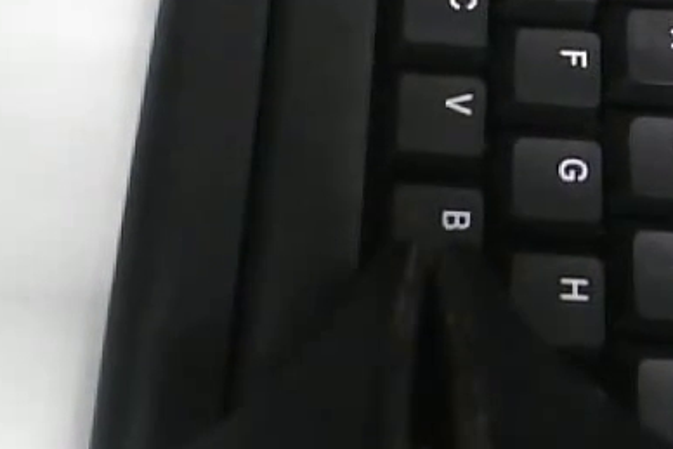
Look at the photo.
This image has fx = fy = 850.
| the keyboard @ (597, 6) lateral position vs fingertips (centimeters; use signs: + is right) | 3 |
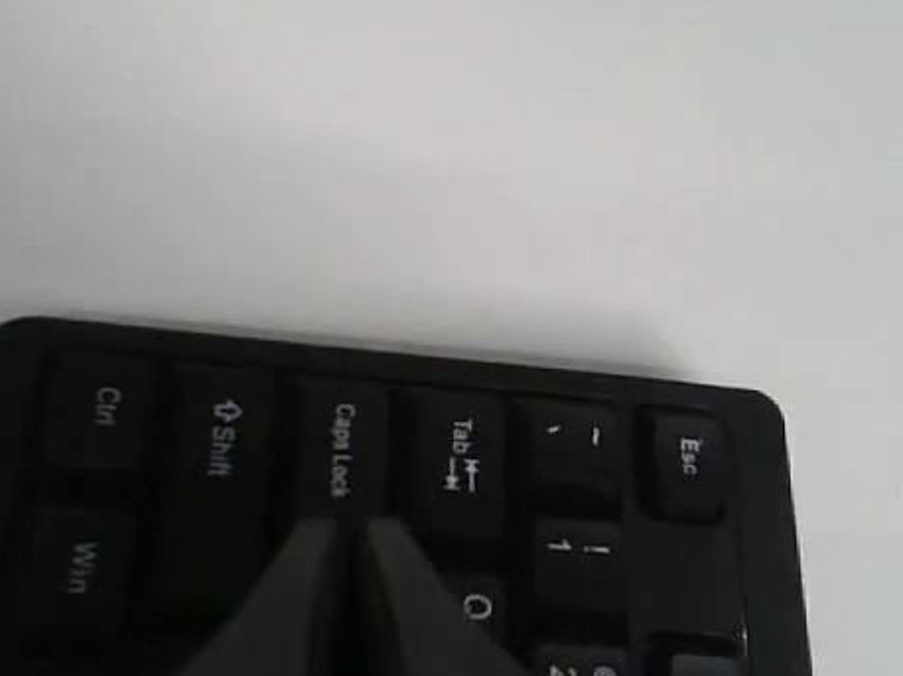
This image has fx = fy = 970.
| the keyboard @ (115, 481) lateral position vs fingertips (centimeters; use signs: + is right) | -3 |
